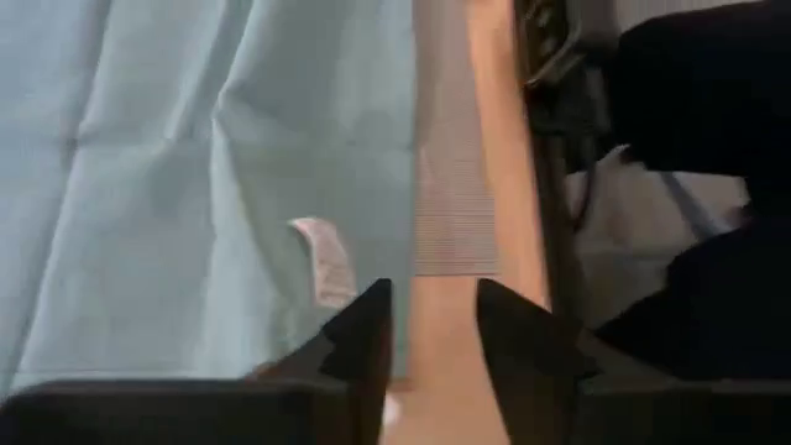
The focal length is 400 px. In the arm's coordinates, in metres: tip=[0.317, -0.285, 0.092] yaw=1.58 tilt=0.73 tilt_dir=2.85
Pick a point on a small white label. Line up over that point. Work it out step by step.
Small white label: pixel (334, 282)
Spot straight below the gripper: (375, 326)
Offset right in the picture ≈ -0.020 m
Offset up in the picture ≈ 0.020 m
Picture right, in the arm's axes = (cos(yaw), sin(yaw)) = (cos(1.58), sin(1.58)) = (-0.009, 1.000)
Picture up, in the arm's axes = (-sin(yaw), cos(yaw)) = (-1.000, -0.009)
Move = offset right * picture right + offset up * picture up = -0.020 * (-0.009, 1.000) + 0.020 * (-1.000, -0.009) = (-0.020, -0.020) m
New position = tip + move = (0.317, -0.285) + (-0.020, -0.020) = (0.297, -0.305) m
Length of the move = sqrt((-0.020)^2 + (-0.020)^2) = 0.028 m
Lined up before the move (within 0.02 m)? 0.028 >= 0.02, so no
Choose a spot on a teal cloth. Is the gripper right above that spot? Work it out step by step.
Teal cloth: pixel (207, 116)
Spot straight below the gripper: (375, 326)
Offset right in the picture ≈ -0.087 m
Offset up in the picture ≈ 0.100 m
Picture right, in the arm's axes = (cos(yaw), sin(yaw)) = (cos(1.58), sin(1.58)) = (-0.009, 1.000)
Picture up, in the arm's axes = (-sin(yaw), cos(yaw)) = (-1.000, -0.009)
Move = offset right * picture right + offset up * picture up = -0.087 * (-0.009, 1.000) + 0.100 * (-1.000, -0.009) = (-0.099, -0.088) m
New position = tip + move = (0.317, -0.285) + (-0.099, -0.088) = (0.218, -0.373) m
Length of the move = sqrt((-0.099)^2 + (-0.088)^2) = 0.132 m
Lined up (within 0.02 m)? 0.132 >= 0.02, so no
